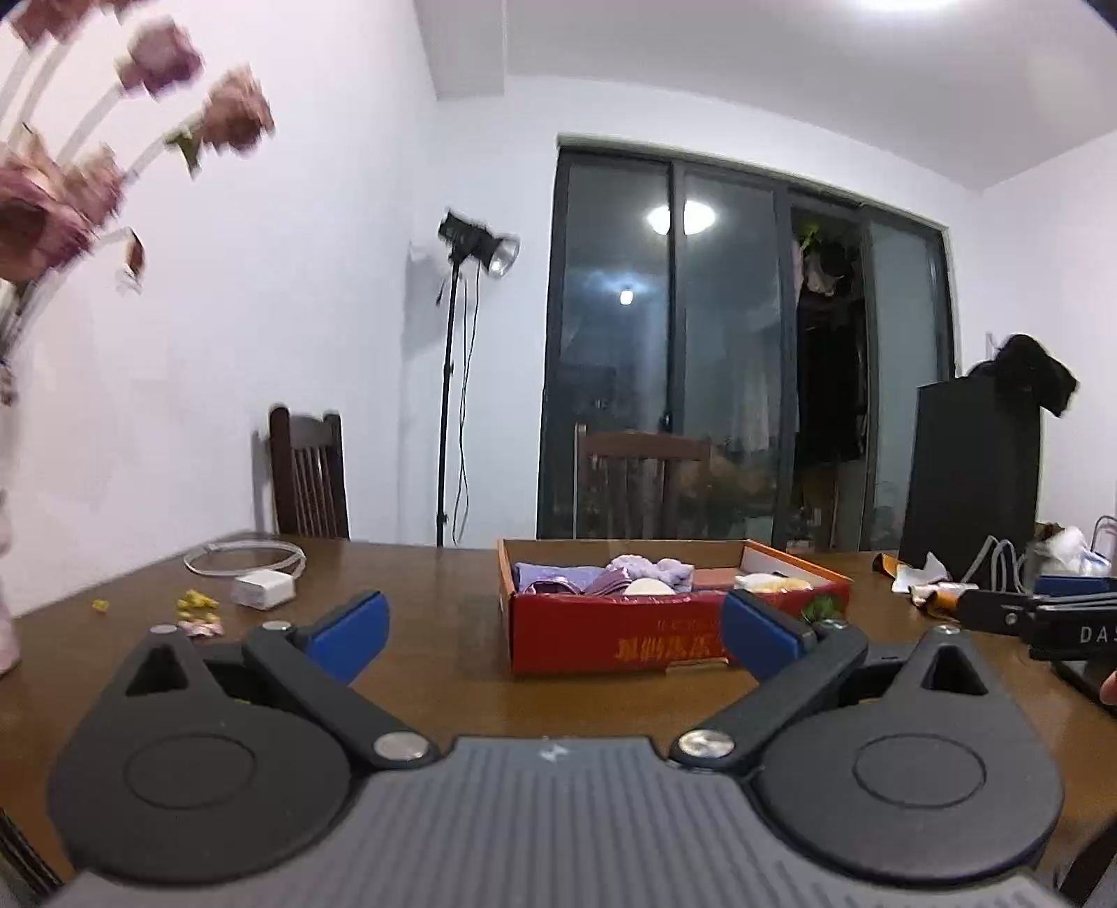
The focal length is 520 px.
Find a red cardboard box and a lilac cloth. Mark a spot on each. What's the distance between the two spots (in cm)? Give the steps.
Red cardboard box: pixel (556, 635), depth ≈ 40.2 cm
Lilac cloth: pixel (676, 568), depth ≈ 58.2 cm
Gap in the image plane ≈ 13.9 cm
Depth gap = 58.2 - 40.2 = 18.0 cm
Distance = sqrt(gap in the image plane^2 + depth gap^2) = sqrt(13.9^2 + 18.0^2) = 22.7 cm
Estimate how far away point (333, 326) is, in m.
1.281
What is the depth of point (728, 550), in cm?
65.0
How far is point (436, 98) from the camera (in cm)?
200.0
